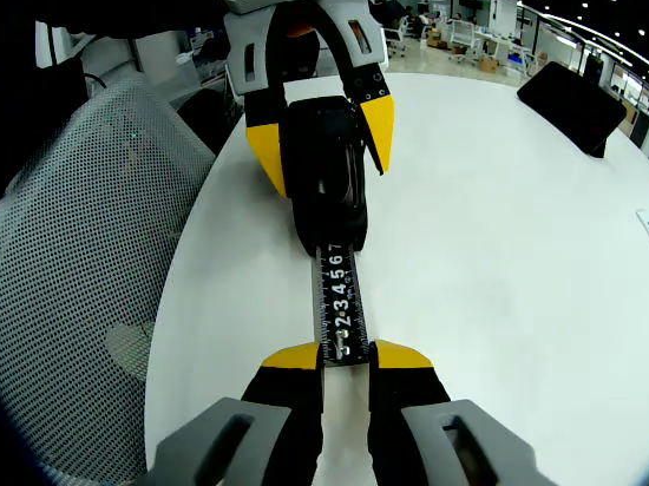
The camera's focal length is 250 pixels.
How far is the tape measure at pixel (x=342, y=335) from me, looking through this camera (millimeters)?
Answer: About 118 mm
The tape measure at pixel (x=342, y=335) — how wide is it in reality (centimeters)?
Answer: About 2.3 cm
